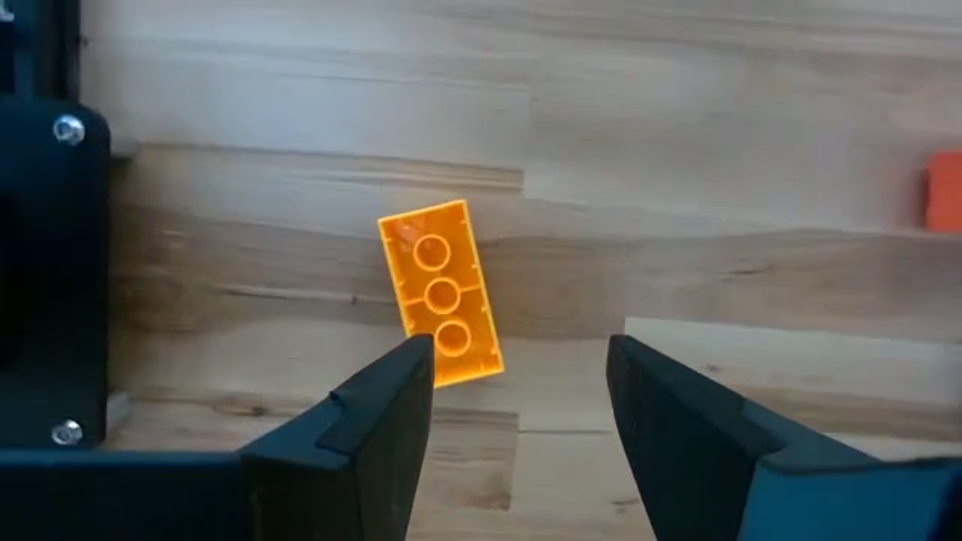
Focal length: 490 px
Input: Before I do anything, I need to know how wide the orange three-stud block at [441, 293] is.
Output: 0.032 metres
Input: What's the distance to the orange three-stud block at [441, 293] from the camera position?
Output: 0.171 metres
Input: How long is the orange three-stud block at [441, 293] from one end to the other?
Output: 0.064 metres
